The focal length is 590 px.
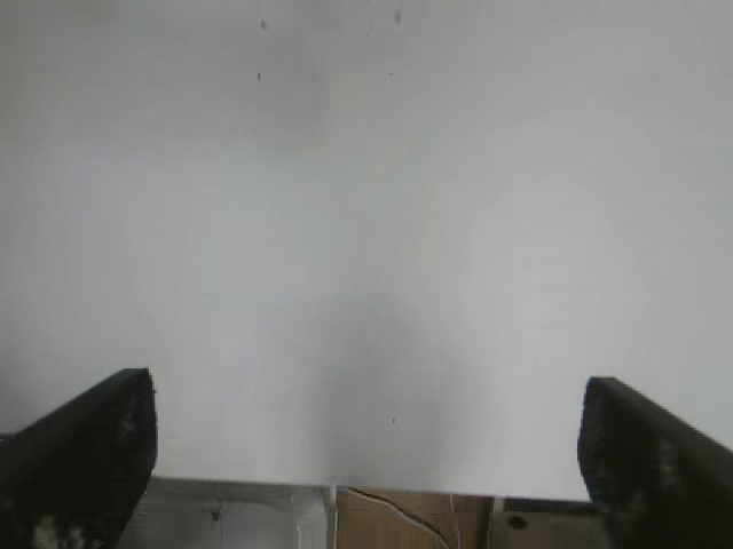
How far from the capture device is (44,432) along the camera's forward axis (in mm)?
90

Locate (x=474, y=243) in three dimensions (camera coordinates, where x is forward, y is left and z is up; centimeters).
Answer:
(30.8, -5.5, 1.0)

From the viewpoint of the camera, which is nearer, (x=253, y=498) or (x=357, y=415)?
(x=357, y=415)

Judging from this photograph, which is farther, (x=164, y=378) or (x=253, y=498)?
(x=253, y=498)

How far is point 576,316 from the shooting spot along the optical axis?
316mm

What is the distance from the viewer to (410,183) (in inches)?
11.87

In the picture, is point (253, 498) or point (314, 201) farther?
point (253, 498)

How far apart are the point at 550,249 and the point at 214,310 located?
0.592 ft

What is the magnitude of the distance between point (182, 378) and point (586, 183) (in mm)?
238

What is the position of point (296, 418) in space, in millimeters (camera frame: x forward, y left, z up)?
(327, 41, -87)

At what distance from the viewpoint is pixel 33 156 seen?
0.975ft

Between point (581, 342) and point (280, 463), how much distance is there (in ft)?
0.589

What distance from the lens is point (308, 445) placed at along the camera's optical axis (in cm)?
33.0

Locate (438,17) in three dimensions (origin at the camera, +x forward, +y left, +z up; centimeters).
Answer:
(28.5, -3.3, 11.8)

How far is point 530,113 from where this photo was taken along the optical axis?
0.968ft

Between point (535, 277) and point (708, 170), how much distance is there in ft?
0.331

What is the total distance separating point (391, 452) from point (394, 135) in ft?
0.573

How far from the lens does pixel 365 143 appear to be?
0.297 m

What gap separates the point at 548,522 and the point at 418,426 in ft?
1.425

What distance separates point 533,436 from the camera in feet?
1.081

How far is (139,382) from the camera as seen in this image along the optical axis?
11.1 centimetres
